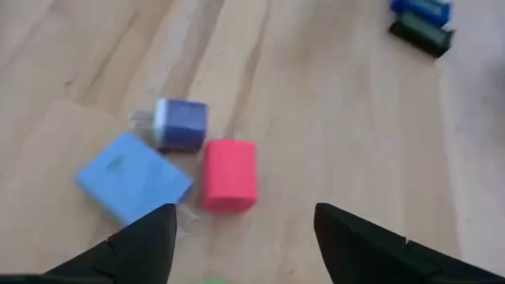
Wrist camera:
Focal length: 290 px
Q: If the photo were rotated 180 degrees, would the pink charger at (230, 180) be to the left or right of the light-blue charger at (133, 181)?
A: left
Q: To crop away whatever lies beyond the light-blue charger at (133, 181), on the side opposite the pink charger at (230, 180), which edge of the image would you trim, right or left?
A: left
